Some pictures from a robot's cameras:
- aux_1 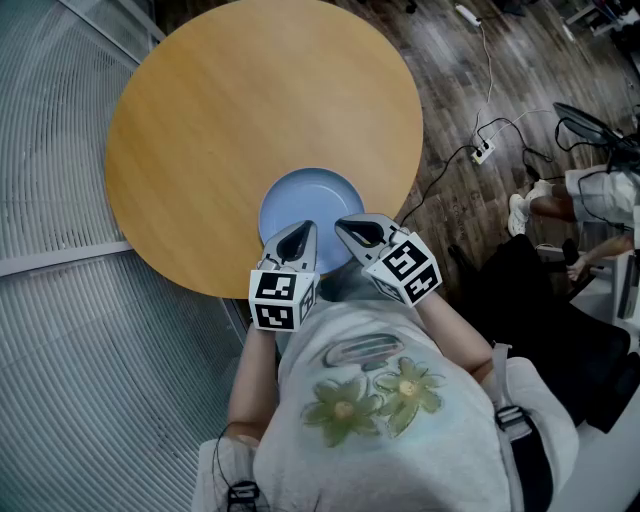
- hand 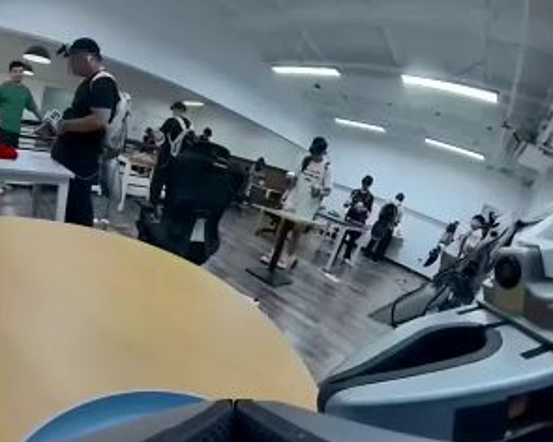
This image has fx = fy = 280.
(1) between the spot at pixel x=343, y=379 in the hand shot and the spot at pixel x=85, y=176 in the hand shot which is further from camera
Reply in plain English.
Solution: I think the spot at pixel x=85, y=176 in the hand shot.
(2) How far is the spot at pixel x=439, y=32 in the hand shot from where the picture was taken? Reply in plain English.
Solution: 3.76 m from the camera.
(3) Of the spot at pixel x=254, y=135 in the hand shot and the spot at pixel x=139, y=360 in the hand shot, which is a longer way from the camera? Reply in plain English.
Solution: The spot at pixel x=254, y=135 in the hand shot sits farther back.
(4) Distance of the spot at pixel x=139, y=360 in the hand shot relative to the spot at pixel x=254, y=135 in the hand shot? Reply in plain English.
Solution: Looks like 7.03 m.
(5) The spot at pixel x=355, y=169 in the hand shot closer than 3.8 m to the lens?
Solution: no
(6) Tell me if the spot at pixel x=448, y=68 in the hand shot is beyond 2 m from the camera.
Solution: yes
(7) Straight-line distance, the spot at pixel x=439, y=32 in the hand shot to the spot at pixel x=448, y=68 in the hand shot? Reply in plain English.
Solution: Just about 0.92 m.
